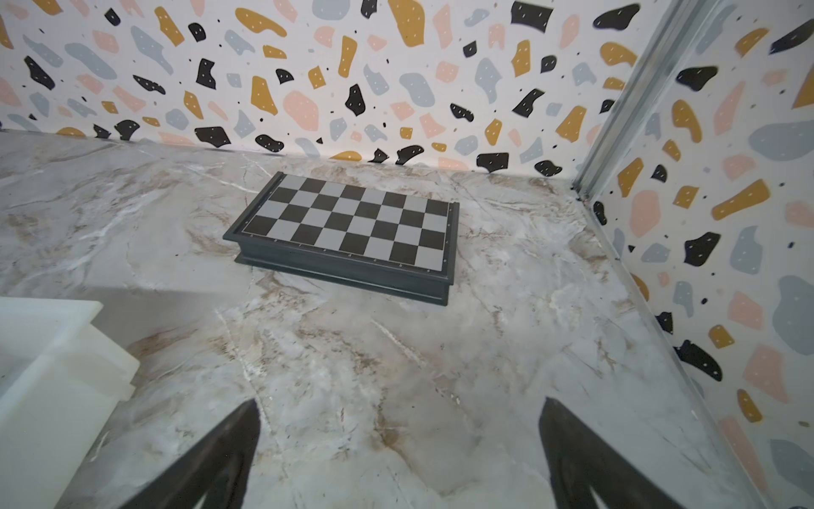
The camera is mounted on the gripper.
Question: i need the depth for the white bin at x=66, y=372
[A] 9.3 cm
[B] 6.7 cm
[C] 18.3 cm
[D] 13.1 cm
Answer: C

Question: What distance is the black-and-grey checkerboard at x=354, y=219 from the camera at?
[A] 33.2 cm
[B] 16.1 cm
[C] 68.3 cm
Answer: A

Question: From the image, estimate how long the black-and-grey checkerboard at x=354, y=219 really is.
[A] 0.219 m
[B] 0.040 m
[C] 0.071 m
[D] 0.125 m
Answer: A

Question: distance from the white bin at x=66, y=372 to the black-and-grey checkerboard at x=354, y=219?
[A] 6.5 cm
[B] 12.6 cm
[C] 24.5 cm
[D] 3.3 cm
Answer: C

